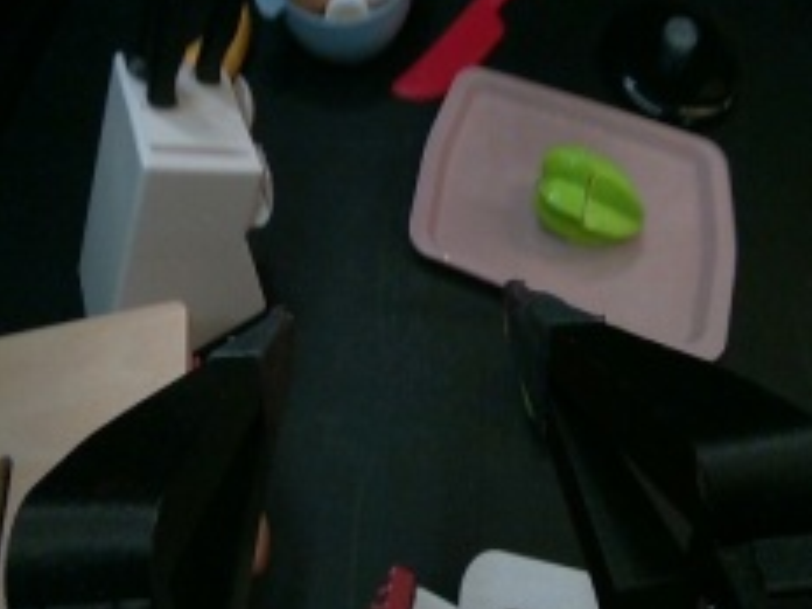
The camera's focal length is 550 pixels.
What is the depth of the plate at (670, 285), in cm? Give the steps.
True size ≈ 22.5 cm
Edge pixels: (424, 149), (734, 259)
Apparent size = √((734 − 424)² + (259 − 149)²) = 329 px
Depth = focal length × true size / apparent size = 550 × 22.5 / 329 = 37.6 cm
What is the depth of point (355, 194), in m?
0.407
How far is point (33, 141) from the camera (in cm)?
44.9
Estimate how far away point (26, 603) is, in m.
0.068
